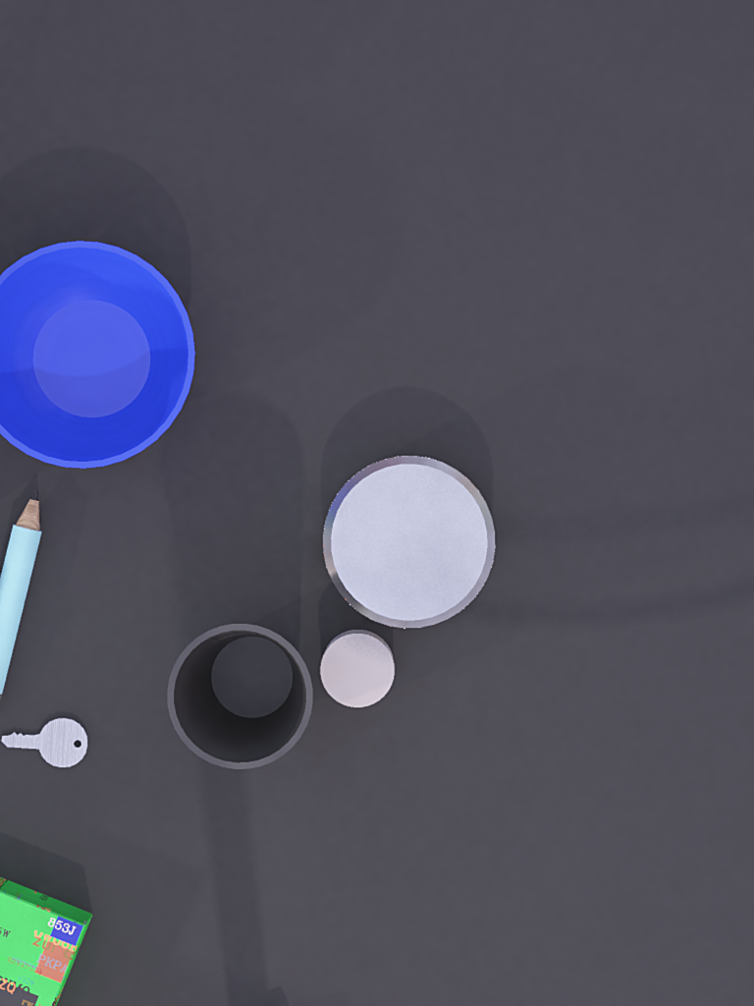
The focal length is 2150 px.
The z-distance from the camera to the bowl @ (89,354) is 108.5 cm.
The key @ (54,742) sits 108.8 cm from the camera.
Between the cylinder @ (357,668) and the cup @ (240,696), the distance is 6.6 cm.
The scene depth at the cylinder @ (357,668) is 106.3 cm.
From the key @ (54,742) to the bowl @ (89,354) it is 19.7 cm.
Relative to the camera, the cup @ (240,696) sits at a depth of 108.7 cm.
The scene depth at the point at (440,559) is 105.5 cm.
The distance between the lens and the point at (93,300) is 108.4 cm.
